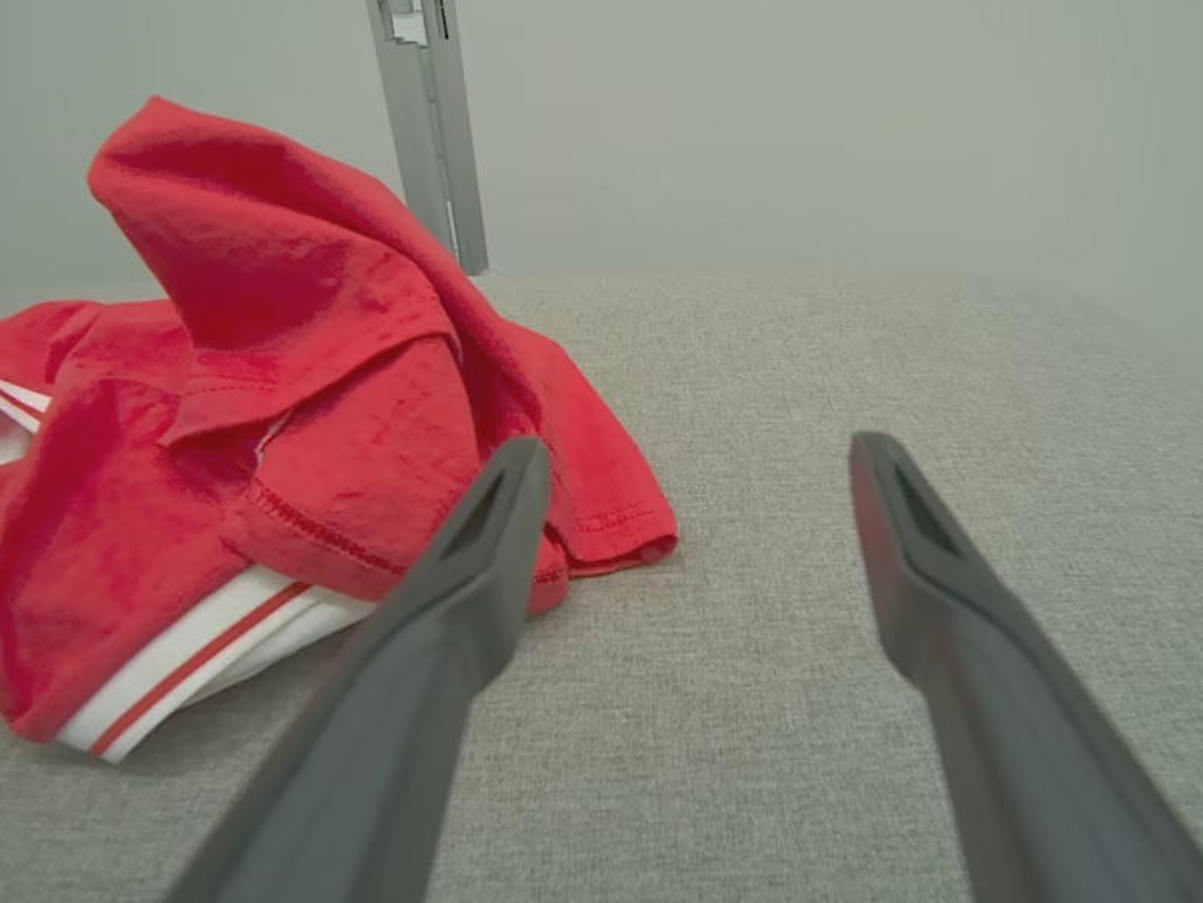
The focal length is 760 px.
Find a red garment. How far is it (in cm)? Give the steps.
Position in the image: (148, 486)
Endpoints: (16, 730), (459, 272)
Apparent size = √((459 − 16)² + (730 − 272)²) = 637 px
Actual size ≈ 15.9 cm
Distance = focal length × actual size / apparent size = 760 × 15.9 / 637 = 19.0 cm
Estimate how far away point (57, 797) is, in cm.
18.7
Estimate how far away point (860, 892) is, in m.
0.177
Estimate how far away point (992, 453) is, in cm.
31.2
